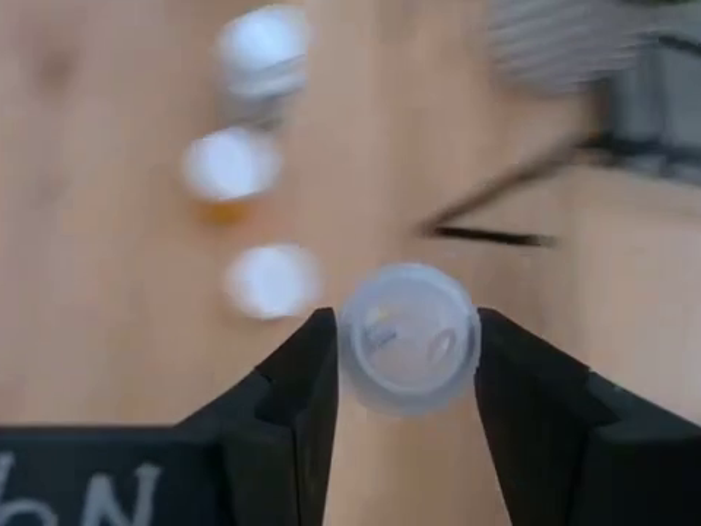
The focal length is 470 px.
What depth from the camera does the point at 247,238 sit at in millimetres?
339

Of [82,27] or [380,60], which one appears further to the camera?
[380,60]

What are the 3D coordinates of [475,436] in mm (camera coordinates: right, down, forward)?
(95, 131, 357)

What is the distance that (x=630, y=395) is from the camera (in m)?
0.069

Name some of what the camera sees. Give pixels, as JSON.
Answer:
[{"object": "small clear bottle", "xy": [408, 351]}]

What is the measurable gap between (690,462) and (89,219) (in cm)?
33.5

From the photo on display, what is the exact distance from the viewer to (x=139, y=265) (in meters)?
0.311

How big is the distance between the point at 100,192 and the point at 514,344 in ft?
1.001

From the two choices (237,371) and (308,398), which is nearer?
(308,398)

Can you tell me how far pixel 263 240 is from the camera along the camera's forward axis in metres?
0.343

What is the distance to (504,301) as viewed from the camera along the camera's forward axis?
15.65 inches

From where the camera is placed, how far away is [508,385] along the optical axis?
0.087 meters

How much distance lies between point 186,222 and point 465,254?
0.725 ft

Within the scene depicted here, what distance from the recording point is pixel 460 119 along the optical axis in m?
0.433

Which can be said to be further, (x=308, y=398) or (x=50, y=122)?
(x=50, y=122)

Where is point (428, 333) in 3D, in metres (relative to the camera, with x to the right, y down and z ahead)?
(0.017, 0.016, 0.105)

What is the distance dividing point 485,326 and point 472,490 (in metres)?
0.295

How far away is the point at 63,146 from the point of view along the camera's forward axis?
0.313 meters
